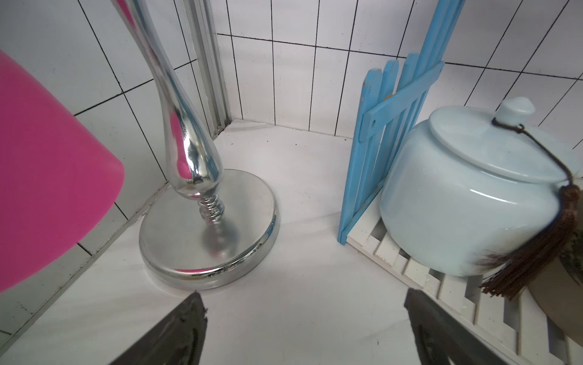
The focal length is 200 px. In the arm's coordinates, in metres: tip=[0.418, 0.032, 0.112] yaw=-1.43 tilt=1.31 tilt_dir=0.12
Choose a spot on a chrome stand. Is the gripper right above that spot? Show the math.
Chrome stand: pixel (207, 237)
Going straight down, the gripper lands at: (291, 352)
Error right in the image ~ -0.089 m
Error up in the image ~ 0.084 m
Image right, in the arm's axes = (cos(yaw), sin(yaw)) = (cos(-1.43), sin(-1.43)) = (0.140, -0.990)
Image up, in the arm's axes = (-sin(yaw), cos(yaw)) = (0.990, 0.140)
Move = error right * image right + error up * image up = -0.089 * (0.140, -0.990) + 0.084 * (0.990, 0.140) = (0.071, 0.100) m
Goal = tip + move = (0.418, 0.032) + (0.071, 0.100) = (0.489, 0.132) m
Distance to move = sqrt(0.071**2 + 0.100**2) = 0.123 m
Lined up (within 0.02 m)? 0.123 >= 0.02, so no
